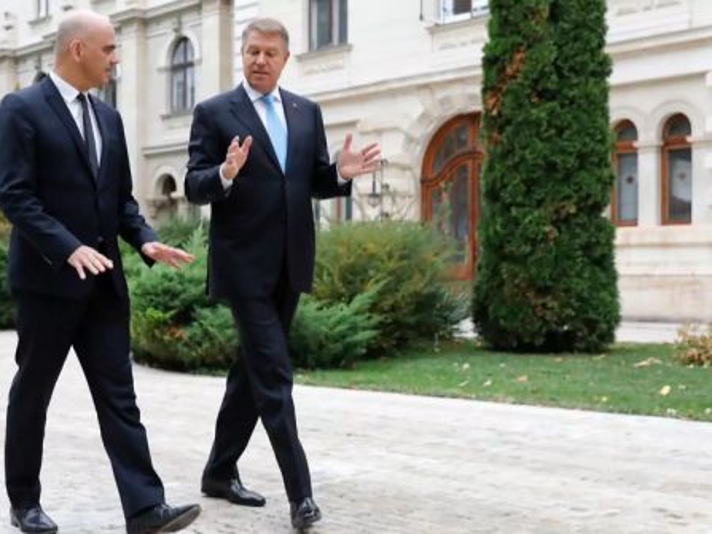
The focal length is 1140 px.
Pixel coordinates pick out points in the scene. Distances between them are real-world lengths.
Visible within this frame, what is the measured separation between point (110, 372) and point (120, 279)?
1.24 ft

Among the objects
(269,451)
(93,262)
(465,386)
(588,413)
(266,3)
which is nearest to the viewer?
(93,262)

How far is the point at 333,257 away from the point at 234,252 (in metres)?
7.87

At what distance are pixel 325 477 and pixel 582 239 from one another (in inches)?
314

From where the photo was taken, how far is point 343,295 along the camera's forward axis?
499 inches

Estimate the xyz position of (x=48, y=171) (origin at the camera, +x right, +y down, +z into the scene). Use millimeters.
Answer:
(-1209, -376, 4494)

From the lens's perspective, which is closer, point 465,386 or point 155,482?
point 155,482

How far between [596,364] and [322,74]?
1480cm

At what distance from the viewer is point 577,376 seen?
1065 centimetres

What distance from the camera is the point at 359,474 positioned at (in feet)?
19.7

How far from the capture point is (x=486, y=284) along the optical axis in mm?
13636

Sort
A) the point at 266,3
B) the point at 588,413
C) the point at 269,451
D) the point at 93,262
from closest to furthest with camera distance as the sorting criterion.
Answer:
the point at 93,262 → the point at 269,451 → the point at 588,413 → the point at 266,3

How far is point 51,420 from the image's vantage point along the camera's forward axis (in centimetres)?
806

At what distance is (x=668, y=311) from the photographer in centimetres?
1893

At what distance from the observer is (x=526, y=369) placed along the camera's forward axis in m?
11.4

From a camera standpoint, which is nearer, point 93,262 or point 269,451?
point 93,262

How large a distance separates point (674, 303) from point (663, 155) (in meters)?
2.54

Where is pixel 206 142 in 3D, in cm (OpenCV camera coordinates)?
(-66, -55, 507)

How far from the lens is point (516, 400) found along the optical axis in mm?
9042

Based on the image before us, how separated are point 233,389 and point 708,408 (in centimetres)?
460

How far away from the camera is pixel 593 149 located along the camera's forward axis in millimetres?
13412

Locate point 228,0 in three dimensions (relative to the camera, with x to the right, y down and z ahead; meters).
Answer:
(-3.35, -7.00, 30.07)

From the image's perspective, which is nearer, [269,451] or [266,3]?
[269,451]
